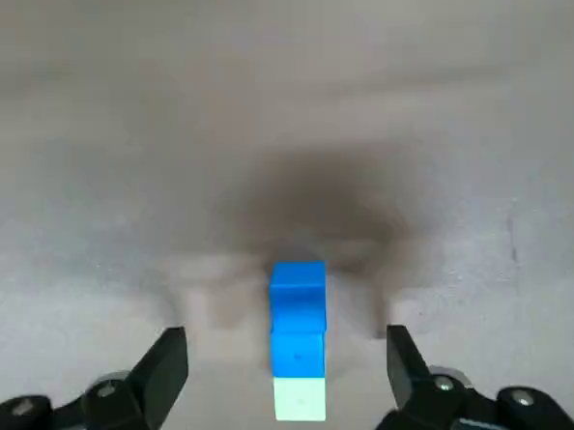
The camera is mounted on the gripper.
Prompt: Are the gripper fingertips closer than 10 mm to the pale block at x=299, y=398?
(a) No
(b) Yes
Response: a

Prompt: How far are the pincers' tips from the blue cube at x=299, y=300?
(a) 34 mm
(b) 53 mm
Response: a

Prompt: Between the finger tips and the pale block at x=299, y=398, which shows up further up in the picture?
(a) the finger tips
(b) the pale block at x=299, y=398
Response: a

